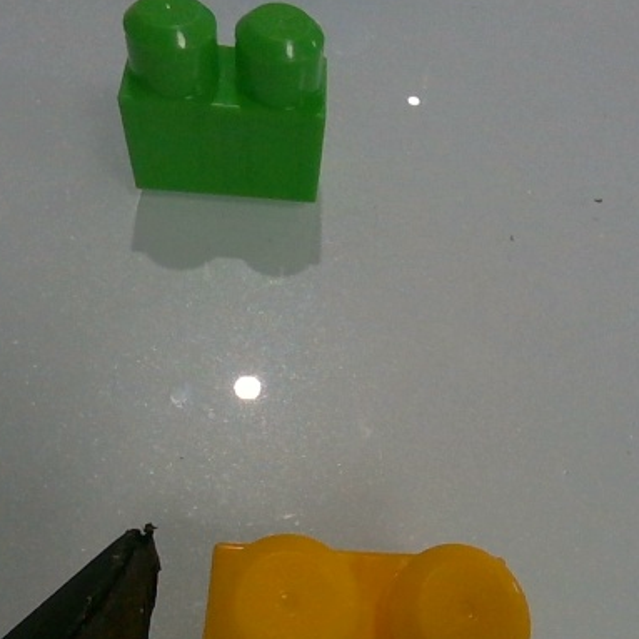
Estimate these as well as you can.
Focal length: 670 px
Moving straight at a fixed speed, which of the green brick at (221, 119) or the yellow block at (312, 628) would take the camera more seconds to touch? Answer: The green brick
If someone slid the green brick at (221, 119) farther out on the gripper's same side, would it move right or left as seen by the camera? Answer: Left
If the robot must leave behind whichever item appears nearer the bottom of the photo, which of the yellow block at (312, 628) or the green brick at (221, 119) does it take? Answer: The green brick
